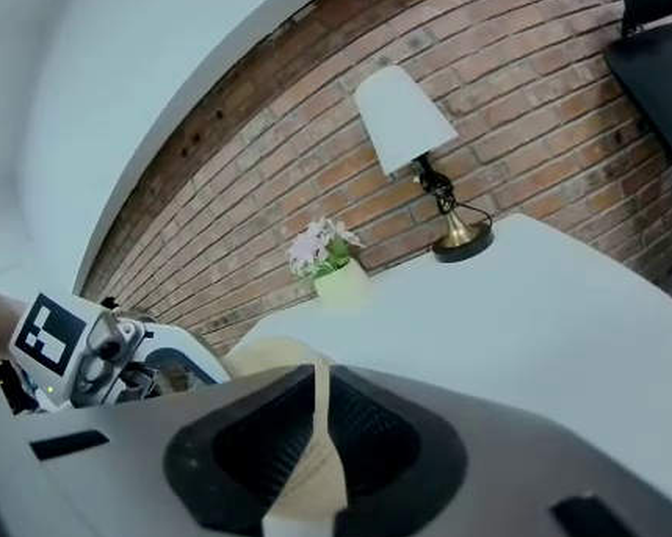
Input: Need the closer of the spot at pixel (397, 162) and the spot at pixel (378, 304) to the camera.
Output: The spot at pixel (397, 162).
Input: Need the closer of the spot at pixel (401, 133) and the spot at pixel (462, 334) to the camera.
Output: The spot at pixel (462, 334).
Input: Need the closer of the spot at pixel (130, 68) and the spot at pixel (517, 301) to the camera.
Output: The spot at pixel (517, 301).
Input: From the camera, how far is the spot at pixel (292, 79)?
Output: Approximately 492 mm.
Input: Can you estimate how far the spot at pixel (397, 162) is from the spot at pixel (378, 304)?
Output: Approximately 275 mm.
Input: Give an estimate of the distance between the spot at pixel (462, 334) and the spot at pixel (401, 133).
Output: Approximately 330 mm.
